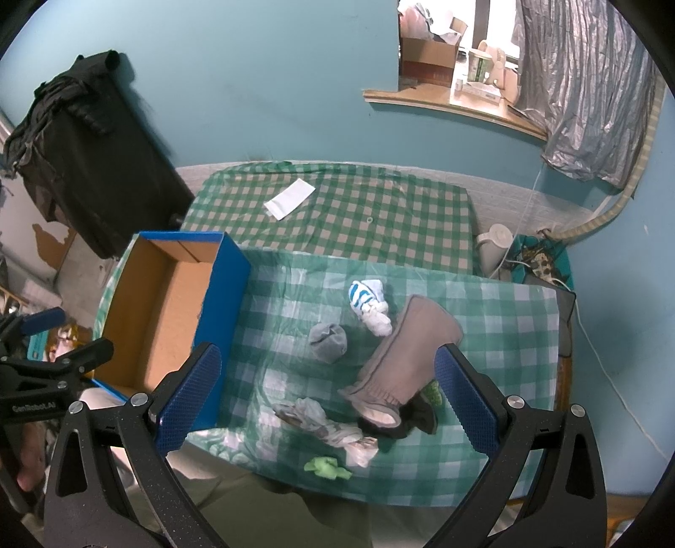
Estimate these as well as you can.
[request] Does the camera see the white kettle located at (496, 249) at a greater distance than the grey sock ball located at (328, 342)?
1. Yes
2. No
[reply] 1. Yes
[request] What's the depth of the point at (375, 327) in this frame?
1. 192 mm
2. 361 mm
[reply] 2. 361 mm
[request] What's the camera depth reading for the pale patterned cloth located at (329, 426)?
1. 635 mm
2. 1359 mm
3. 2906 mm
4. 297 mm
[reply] 4. 297 mm
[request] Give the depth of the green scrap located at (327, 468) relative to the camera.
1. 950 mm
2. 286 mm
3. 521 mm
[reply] 2. 286 mm
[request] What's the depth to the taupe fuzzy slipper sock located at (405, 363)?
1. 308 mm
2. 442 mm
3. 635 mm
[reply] 1. 308 mm
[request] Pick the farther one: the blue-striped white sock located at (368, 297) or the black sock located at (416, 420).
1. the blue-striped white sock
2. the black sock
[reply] 1. the blue-striped white sock
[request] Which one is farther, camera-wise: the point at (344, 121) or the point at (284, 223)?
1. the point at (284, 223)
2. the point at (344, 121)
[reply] 1. the point at (284, 223)
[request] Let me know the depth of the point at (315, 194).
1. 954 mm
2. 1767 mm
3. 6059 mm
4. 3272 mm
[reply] 1. 954 mm
